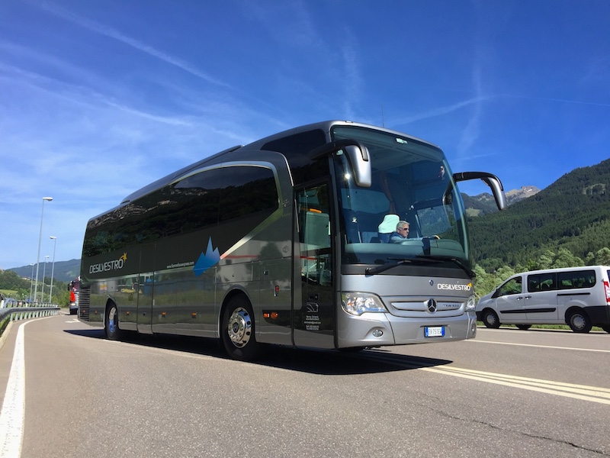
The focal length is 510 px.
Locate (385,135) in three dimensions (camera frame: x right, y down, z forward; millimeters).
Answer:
(1198, -1391, 7586)

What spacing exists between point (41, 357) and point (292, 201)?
5.93 meters

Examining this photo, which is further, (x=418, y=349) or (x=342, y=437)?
(x=418, y=349)

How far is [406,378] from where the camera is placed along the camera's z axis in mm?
6180

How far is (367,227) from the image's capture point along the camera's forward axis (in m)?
6.58

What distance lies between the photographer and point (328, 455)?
11.0ft

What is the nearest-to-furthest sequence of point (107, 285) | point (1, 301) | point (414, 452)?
point (414, 452) < point (107, 285) < point (1, 301)

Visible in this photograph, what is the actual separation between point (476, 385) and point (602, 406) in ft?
4.37

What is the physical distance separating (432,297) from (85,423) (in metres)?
4.41

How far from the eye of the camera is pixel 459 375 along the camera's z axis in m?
6.31

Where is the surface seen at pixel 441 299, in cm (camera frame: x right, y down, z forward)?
(185, 96, 691)

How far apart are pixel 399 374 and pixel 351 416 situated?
2.38 m

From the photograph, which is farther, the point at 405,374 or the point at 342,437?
the point at 405,374

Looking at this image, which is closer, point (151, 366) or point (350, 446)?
point (350, 446)

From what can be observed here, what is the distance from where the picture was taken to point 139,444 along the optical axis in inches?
147

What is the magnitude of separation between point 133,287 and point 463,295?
837 cm

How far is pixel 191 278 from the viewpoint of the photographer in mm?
9789

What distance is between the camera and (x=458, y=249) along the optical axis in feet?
24.0

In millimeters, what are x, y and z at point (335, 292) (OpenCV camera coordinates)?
(384, 792, 6340)

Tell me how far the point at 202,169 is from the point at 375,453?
26.2 feet

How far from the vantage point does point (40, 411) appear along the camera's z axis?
16.3ft

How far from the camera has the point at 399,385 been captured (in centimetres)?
573

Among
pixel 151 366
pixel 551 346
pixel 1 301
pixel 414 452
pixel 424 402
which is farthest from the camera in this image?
pixel 1 301
